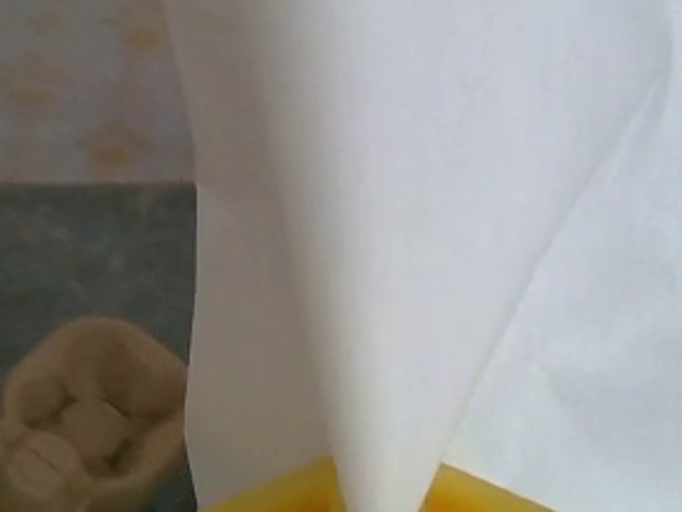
Query: So how far away from us is the spot at (539, 489) in this picture? Use centimetres.
Result: 12.9 centimetres
Query: Checking: how far is the spot at (13, 292) from the spot at (337, 227)? Use centimetres.
Result: 65.9 centimetres
Query: how far away is the spot at (337, 227) from the camera in this shot
Use centimetres.
Result: 8.2 centimetres
Query: How far away does the spot at (13, 292) sit from the point where this was shot? Use centimetres.
Result: 69.6 centimetres
